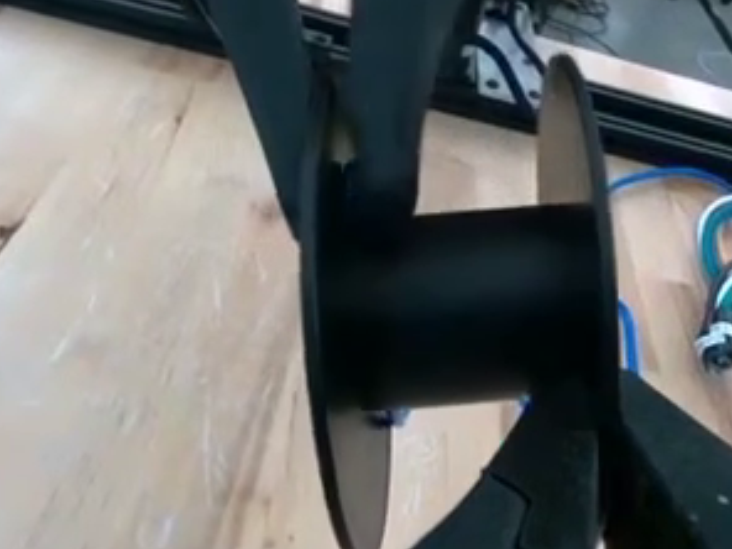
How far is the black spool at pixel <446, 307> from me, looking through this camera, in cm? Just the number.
11.8
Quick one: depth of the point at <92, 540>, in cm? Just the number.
27.9
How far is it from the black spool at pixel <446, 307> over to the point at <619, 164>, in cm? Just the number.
46.7
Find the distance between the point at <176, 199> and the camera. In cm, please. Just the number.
42.5
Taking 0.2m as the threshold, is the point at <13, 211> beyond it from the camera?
Yes.
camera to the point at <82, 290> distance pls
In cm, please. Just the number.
36.5
